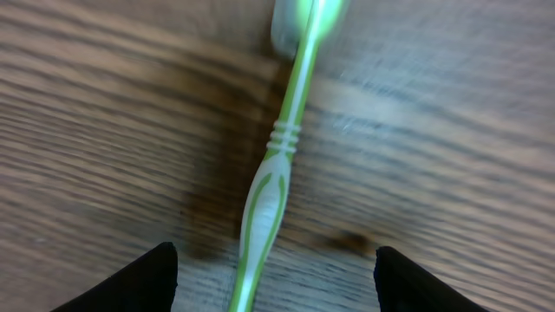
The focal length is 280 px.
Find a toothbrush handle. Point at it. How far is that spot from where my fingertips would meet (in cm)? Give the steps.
Where the fingertips would meet: pixel (275, 256), depth ≈ 9.5 cm
Toothbrush handle: pixel (264, 206), depth ≈ 8.8 cm
Ahead = object depth − fingertip depth = 8.8 − 9.5 = -0.7 cm
Right of the fingertips ≈ -0.3 cm
Down from the fingertips ≈ -1.8 cm
Distance = √(ahead² + right² + down²) = √((-0.7)² + (-0.3)² + (-1.8)²) = 2.0 cm
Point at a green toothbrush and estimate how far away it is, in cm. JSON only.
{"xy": [316, 13], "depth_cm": 8.4}
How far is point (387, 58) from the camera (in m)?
0.096
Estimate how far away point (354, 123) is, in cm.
9.9
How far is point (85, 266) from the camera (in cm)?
11.0
